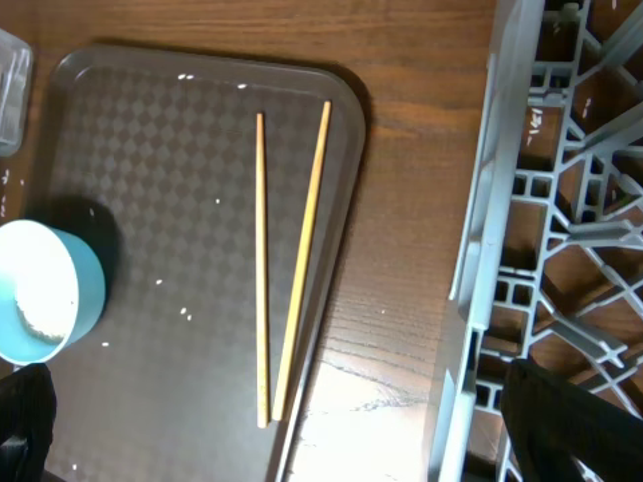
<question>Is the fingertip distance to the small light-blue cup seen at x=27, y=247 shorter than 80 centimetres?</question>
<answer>Yes</answer>
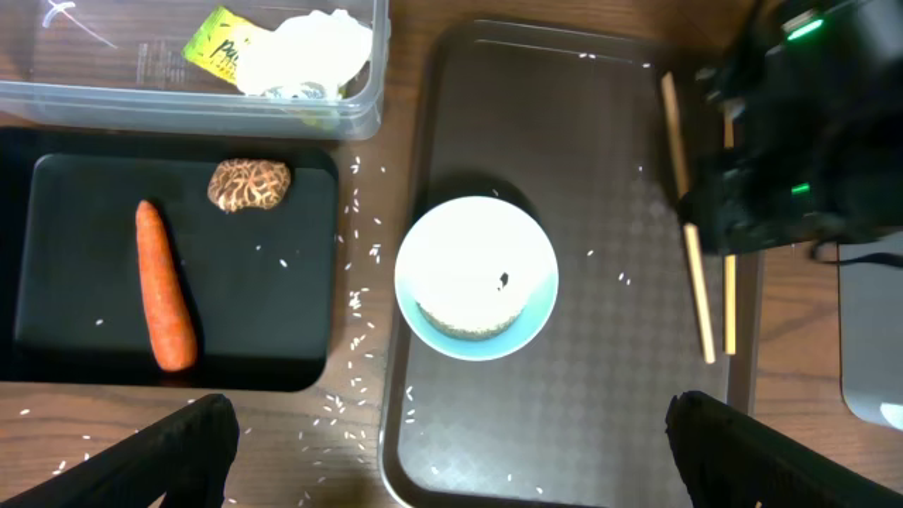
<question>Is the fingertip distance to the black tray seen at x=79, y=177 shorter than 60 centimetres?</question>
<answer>Yes</answer>
